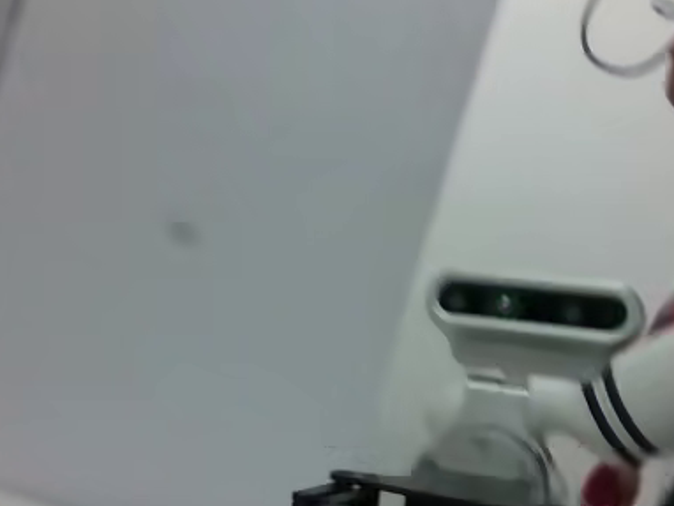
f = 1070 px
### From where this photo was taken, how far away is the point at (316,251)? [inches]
About 35.8 inches

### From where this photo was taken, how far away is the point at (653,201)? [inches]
About 65.2 inches

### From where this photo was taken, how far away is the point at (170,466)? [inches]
About 35.4 inches

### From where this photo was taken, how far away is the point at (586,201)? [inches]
About 65.4 inches

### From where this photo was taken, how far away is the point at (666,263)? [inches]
About 65.0 inches

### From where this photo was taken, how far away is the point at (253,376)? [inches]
About 35.5 inches

